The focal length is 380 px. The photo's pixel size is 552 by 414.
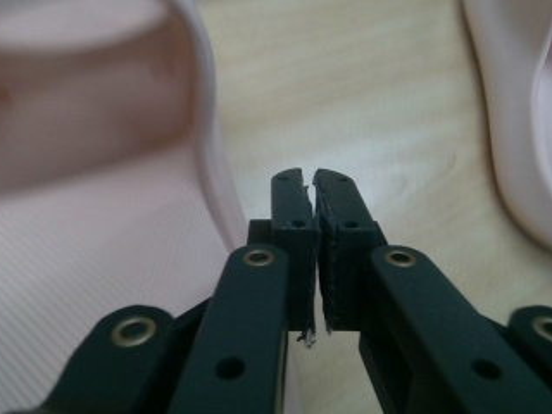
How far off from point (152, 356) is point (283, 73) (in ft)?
0.603

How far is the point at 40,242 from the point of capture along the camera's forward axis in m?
0.147

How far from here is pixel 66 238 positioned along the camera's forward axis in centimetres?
14.9

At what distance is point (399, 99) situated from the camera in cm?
21.9

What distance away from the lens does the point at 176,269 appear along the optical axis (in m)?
0.149

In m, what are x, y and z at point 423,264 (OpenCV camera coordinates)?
(0.030, 0.012, 0.075)

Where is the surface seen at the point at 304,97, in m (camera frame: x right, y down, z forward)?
(0.016, -0.060, 0.205)

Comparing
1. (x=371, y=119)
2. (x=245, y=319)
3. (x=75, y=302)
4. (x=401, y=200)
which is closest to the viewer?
(x=245, y=319)

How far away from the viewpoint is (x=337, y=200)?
9.6 centimetres

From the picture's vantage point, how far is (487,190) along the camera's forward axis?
200mm

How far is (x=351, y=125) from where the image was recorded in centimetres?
20.2

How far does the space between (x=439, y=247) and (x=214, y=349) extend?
0.151 meters

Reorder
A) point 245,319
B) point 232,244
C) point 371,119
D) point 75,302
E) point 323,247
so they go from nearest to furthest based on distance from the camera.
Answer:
point 245,319 → point 323,247 → point 75,302 → point 232,244 → point 371,119

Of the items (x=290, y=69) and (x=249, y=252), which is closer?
(x=249, y=252)

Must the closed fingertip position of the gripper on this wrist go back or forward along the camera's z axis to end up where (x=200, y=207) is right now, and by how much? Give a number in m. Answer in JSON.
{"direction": "forward", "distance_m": 0.056}

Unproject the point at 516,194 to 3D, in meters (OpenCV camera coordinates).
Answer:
(0.123, -0.007, 0.187)

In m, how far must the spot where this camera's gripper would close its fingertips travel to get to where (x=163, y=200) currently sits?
0.078

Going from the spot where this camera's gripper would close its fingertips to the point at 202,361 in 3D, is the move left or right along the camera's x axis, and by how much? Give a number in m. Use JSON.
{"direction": "left", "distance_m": 0.018}

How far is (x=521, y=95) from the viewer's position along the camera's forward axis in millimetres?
201

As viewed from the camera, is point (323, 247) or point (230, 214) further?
point (230, 214)

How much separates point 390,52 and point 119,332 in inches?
9.21

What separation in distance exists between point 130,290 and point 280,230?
0.085 m

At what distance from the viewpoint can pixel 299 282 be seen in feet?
0.282

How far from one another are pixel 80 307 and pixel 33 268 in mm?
26

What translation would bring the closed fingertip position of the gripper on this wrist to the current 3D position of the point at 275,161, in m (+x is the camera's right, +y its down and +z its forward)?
(-0.008, -0.018, 0.075)

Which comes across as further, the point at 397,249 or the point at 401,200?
the point at 401,200

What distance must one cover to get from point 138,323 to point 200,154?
4.77 inches
